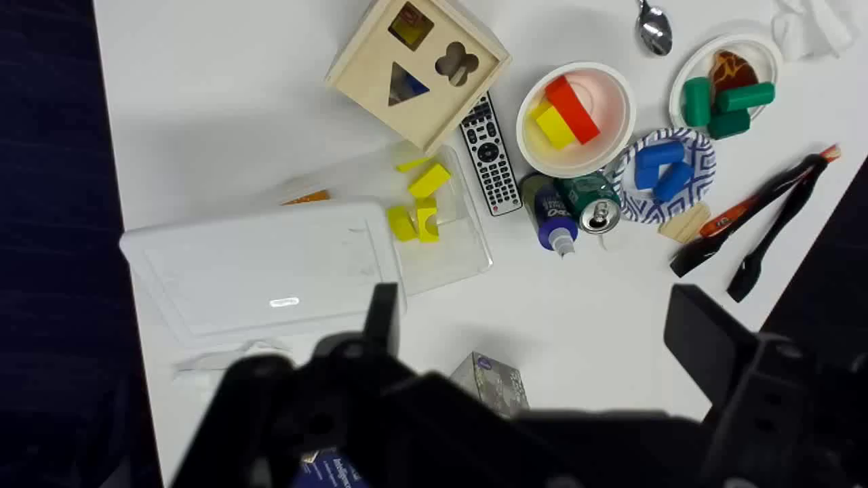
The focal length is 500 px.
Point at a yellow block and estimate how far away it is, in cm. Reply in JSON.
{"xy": [435, 177], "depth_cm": 70.6}
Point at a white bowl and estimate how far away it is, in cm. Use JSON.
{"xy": [598, 83], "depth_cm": 64.6}
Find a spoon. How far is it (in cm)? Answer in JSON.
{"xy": [652, 24], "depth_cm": 61.6}
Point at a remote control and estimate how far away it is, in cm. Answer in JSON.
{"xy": [480, 129], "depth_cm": 67.4}
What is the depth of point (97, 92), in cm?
136.8
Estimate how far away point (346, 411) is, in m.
0.112
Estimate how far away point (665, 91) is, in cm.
67.9
